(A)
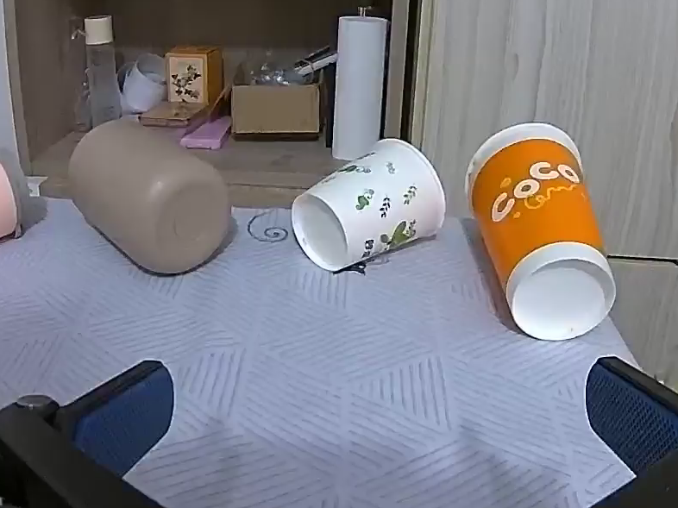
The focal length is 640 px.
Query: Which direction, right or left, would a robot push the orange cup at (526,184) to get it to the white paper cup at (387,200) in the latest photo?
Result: left
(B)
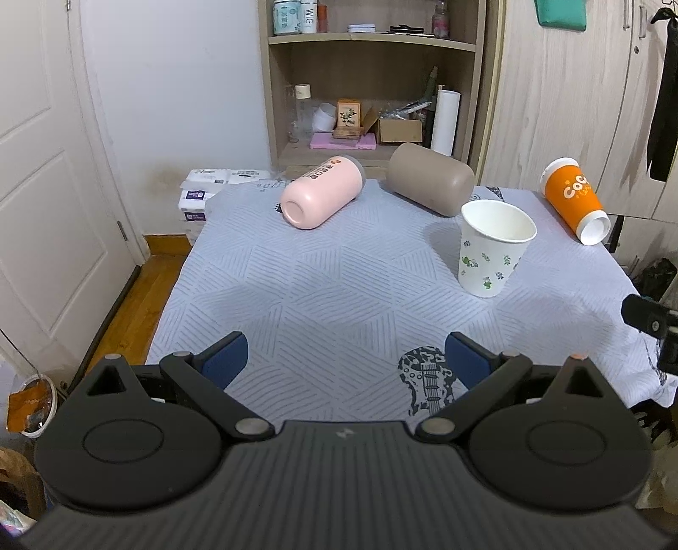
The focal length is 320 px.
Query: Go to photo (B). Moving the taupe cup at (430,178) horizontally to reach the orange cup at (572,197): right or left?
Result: right
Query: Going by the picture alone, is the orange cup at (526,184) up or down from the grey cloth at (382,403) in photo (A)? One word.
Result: up
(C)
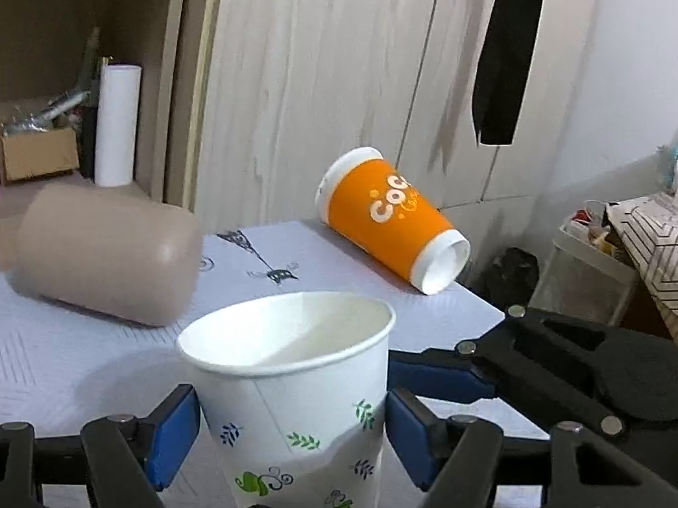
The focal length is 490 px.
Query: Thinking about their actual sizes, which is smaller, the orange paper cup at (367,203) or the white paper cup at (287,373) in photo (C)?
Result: the white paper cup
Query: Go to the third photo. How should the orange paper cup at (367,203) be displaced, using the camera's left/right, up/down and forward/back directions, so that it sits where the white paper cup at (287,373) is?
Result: left 6.9 centimetres / down 9.1 centimetres / back 29.7 centimetres
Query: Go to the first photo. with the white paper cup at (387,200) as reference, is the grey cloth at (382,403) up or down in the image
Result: down
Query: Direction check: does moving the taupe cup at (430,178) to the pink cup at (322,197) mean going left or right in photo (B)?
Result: left
